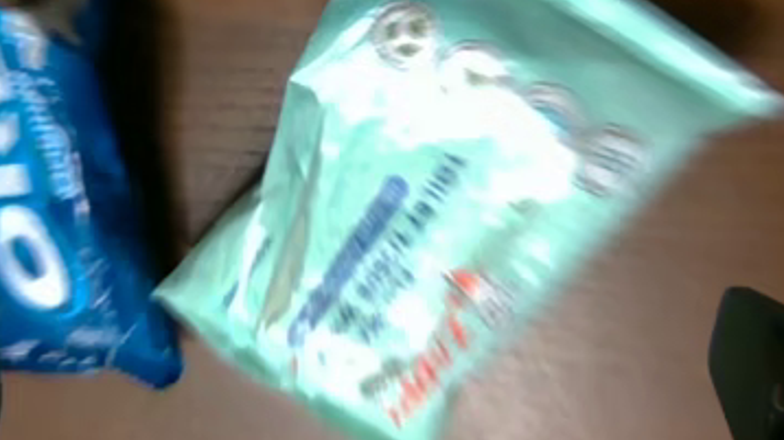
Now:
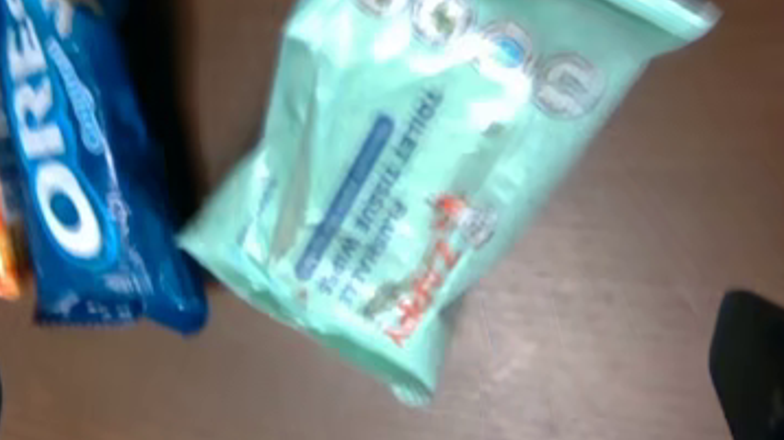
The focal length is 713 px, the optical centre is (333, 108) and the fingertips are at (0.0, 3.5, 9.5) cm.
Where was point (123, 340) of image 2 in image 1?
[85, 389]
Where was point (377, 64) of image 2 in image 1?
[394, 121]
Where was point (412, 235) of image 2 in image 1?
[422, 309]
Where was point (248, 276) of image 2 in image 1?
[233, 337]
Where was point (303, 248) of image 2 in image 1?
[296, 313]
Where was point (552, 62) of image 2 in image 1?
[594, 133]
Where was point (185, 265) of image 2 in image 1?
[159, 318]
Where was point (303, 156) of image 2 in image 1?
[302, 214]
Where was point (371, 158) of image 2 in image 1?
[379, 221]
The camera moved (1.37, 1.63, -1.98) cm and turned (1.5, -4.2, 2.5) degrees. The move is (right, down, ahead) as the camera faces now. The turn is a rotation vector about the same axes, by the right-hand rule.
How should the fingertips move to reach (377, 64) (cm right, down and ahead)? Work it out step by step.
Match in image 1: (394, 121)
Lens distortion: small
Without the rotation = (394, 121) rotated by (-1.5, 4.2, -2.5) degrees = (448, 136)
Shift in y = 136 - 64 = 72 px
Pixels from centre = 136 - 108 = 28 px
Depth = (focal length × move down - pixels from centre × move ahead) / shift = (713 × 1.63 - 28 × (-1.98)) / 72 = (1162.19 - (-55.44)) / 72 = 1217.63 / 72 = 16.9 cm
Right of the camera = (x - centre x) × depth / focal length = (377 - 333) × 16.9 / 713 = 1.0 cm
Down from the camera = (y - centre y) × depth / focal length = (64 - 108) × 16.9 / 713 = -1.0 cm
From the fingertips = (right, down, depth) - fingertips = (1.0, -1.0, 16.9) - (0.0, 3.5, 9.5) = (1.0, -4.5, 7.4) cm
Between the fingers? no
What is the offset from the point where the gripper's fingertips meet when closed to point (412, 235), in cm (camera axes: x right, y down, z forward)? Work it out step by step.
Match in image 1: (422, 309)
Lens distortion: small
Without the rotation = (422, 309) rotated by (-1.5, 4.2, -2.5) degrees = (486, 327)
Shift in y = 327 - 235 = 92 px
Pixels from centre = 327 - 108 = 219 px
Depth = (focal length × move down - pixels from centre × move ahead) / shift = (713 × 1.63 - 219 × (-1.98)) / 92 = (1162.19 - (-433.62)) / 92 = 1595.81 / 92 = 17.3 cm
Right of the camera = (x - centre x) × depth / focal length = (412 - 333) × 17.3 / 713 = 1.9 cm
Down from the camera = (y - centre y) × depth / focal length = (235 - 108) × 17.3 / 713 = 3.1 cm
From the fingertips = (right, down, depth) - fingertips = (1.9, 3.1, 17.3) - (0.0, 3.5, 9.5) = (1.9, -0.4, 7.8) cm
Between the fingers? no
